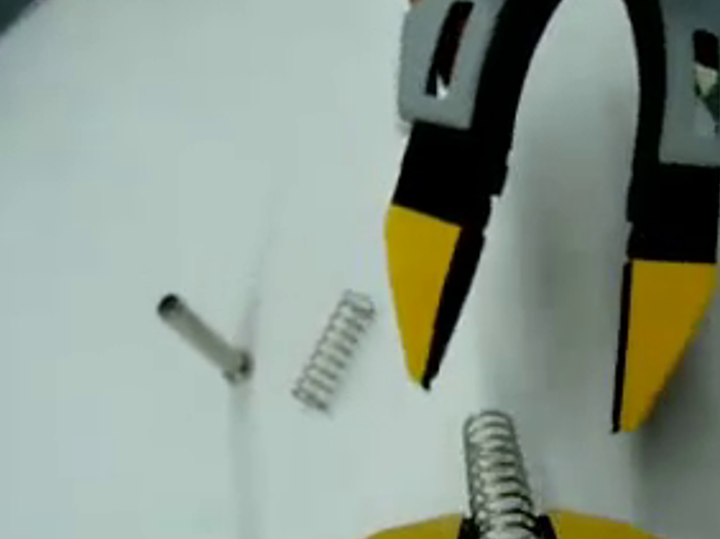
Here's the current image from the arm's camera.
* **viewer distance to the point at (185,90):** 42.4 cm
* **viewer distance to the point at (519,113):** 28.3 cm
* **viewer distance to the point at (660,517):** 15.4 cm
